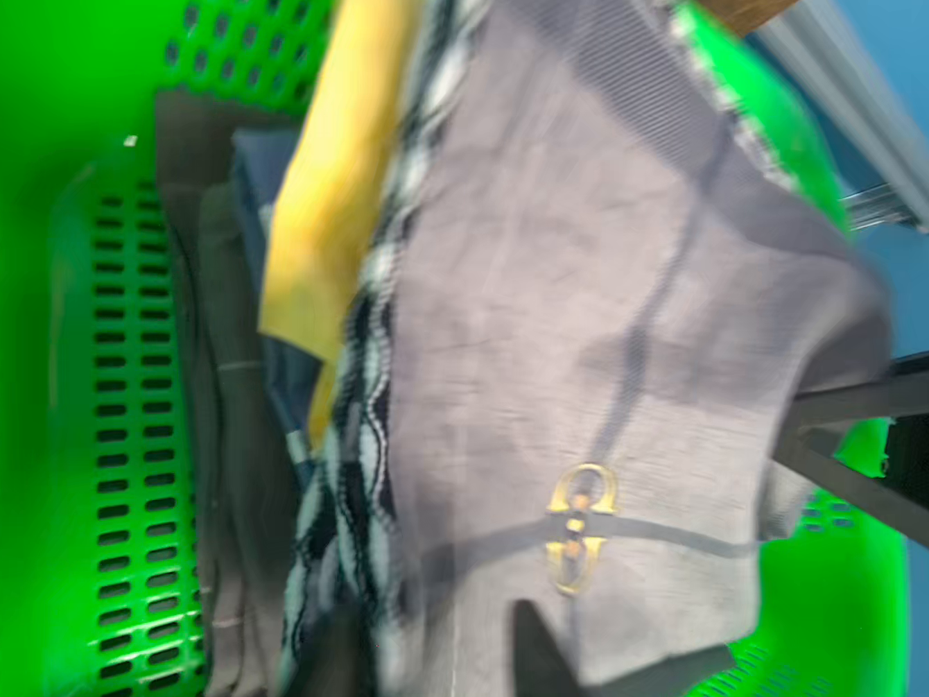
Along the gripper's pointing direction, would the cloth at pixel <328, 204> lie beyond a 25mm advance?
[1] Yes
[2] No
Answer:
[1] Yes
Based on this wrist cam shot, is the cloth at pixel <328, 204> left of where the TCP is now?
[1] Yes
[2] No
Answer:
[1] Yes
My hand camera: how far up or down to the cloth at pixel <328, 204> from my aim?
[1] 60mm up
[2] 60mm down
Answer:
[1] 60mm up
